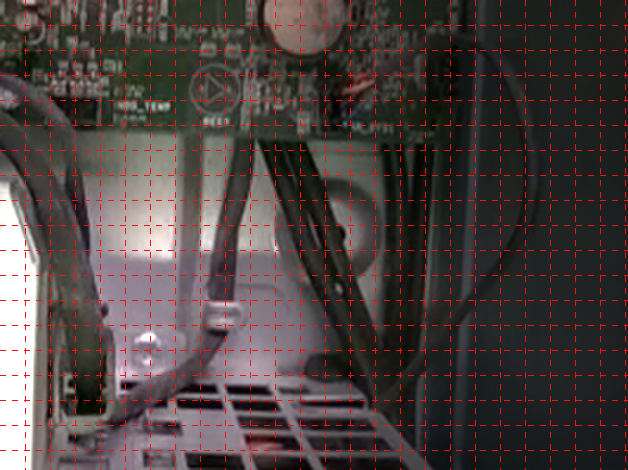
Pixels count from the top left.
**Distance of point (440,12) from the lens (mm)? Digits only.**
236

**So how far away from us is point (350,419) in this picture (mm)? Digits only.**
217

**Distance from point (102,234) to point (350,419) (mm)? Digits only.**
77

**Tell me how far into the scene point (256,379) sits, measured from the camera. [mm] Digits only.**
245

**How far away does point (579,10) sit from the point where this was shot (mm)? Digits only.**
184

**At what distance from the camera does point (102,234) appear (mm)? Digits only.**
239

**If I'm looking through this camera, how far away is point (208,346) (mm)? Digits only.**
241

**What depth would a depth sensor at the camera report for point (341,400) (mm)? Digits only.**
232

